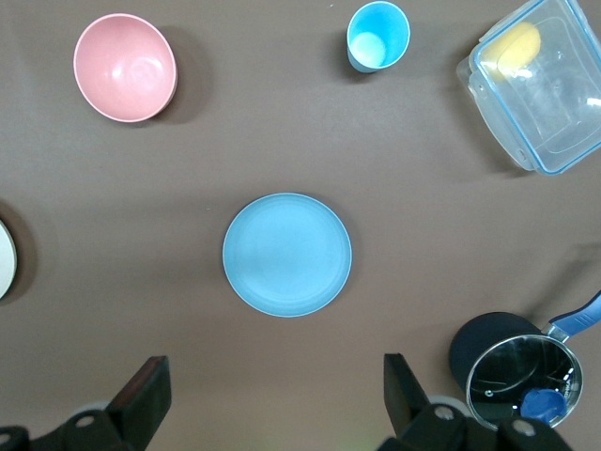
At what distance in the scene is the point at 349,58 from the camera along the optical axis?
507 millimetres

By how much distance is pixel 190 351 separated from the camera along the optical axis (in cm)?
62.6

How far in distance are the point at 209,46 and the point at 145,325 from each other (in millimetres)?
460

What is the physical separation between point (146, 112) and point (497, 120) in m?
0.495

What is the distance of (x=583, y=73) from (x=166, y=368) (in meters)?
0.601

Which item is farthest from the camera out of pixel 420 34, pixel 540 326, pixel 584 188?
pixel 540 326

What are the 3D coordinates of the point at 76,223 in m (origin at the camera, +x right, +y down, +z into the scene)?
(-0.366, -0.006, 0.582)

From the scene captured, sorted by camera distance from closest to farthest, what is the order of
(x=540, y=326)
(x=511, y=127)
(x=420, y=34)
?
(x=511, y=127) < (x=420, y=34) < (x=540, y=326)

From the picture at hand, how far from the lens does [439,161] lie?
55.1 cm

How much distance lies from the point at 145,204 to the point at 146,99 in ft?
0.523

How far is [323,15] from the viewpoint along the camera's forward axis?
0.512 metres

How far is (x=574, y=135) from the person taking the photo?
490mm

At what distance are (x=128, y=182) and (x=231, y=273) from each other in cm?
21.6

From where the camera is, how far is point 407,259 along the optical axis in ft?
1.919

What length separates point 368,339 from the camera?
0.615 m

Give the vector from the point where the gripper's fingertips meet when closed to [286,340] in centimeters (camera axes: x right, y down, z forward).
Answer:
(-1.6, 13.4, 45.5)

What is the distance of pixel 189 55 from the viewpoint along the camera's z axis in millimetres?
527

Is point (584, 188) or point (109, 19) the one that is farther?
point (584, 188)

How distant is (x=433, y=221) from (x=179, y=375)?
0.504 m

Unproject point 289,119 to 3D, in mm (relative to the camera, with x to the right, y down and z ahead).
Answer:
(-20, -160, 543)

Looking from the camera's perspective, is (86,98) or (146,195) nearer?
(86,98)

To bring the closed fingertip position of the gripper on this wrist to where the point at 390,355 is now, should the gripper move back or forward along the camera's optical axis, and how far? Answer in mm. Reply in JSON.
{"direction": "back", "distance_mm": 19}

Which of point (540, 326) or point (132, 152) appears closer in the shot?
point (132, 152)

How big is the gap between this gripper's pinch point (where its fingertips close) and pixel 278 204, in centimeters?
41.5

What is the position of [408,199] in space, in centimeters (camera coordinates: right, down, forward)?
(16.3, -4.2, 56.4)

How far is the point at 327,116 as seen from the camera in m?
0.541

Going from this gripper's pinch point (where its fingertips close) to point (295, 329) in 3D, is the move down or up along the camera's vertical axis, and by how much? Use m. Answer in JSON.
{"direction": "down", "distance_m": 0.113}
